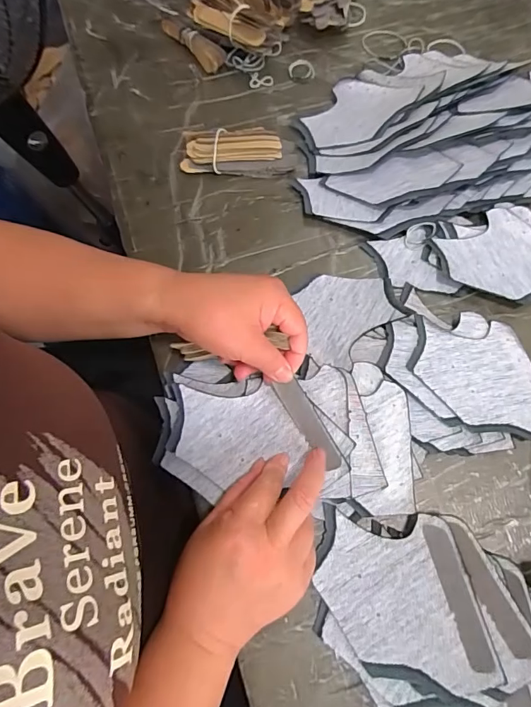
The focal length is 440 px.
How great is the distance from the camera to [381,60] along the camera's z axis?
1.642 ft

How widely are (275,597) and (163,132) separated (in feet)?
1.532

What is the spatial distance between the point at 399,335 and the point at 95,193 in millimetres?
761

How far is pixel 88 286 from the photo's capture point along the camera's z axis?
34.3cm

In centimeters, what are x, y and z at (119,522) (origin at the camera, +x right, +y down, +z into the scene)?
(-8.5, 10.0, 28.7)

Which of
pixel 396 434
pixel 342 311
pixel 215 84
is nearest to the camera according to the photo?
pixel 396 434

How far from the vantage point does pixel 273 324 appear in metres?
0.344

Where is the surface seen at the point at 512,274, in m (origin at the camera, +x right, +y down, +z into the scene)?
(0.241, -0.078, 0.391)

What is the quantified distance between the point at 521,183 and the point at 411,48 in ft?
0.777

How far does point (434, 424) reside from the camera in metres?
0.356

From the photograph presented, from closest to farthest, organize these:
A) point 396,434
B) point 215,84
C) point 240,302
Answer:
point 240,302, point 396,434, point 215,84

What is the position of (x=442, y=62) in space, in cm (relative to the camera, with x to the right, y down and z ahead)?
(21.3, -35.0, 47.4)

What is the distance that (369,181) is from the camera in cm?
43.2

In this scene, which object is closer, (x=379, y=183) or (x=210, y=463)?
(x=210, y=463)

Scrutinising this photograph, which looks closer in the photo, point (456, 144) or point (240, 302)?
point (240, 302)

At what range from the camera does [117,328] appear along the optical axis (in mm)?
358

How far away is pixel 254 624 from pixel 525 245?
1.320ft

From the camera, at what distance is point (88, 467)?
0.914 ft

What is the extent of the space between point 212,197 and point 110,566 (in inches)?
13.53

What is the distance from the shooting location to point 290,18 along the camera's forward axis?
51.0cm

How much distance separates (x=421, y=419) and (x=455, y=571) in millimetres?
112

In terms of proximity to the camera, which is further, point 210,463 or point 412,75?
point 412,75

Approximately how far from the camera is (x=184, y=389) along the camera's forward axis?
1.178ft
